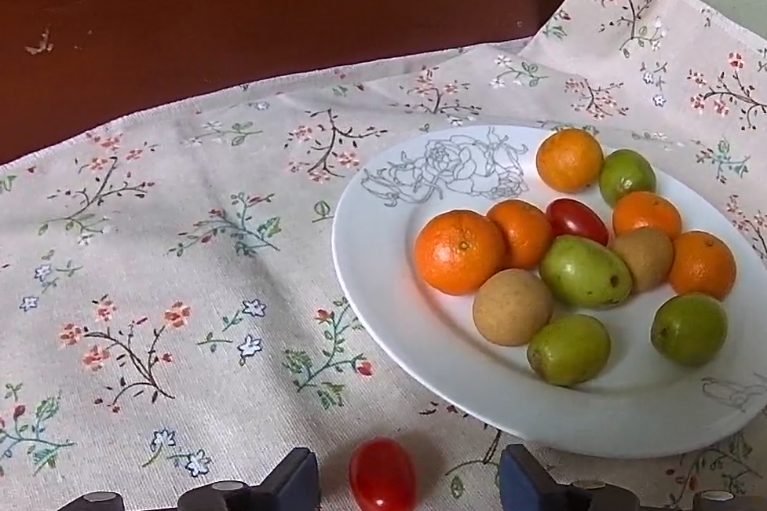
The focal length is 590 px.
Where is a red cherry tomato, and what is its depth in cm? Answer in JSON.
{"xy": [382, 472], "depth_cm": 16.5}
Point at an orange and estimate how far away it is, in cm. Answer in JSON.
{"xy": [461, 249], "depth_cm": 21.2}
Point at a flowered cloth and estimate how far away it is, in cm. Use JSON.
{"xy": [126, 312], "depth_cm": 21.3}
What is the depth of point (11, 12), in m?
0.211
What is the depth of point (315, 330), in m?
0.220
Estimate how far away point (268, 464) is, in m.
0.176
